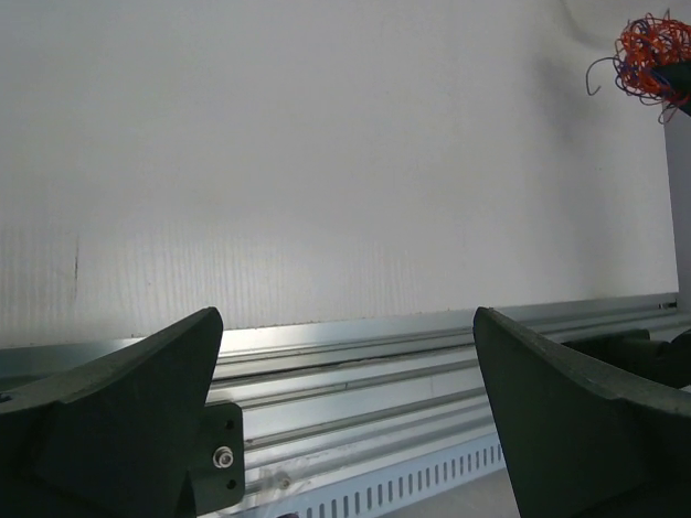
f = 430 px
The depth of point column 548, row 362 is 9.3 centimeters.
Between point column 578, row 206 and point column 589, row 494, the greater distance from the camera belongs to point column 578, row 206.
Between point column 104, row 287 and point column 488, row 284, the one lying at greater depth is point column 488, row 284.
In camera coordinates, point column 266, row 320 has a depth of 33.2 centimeters.
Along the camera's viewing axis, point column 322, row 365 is 35.5 centimeters out.
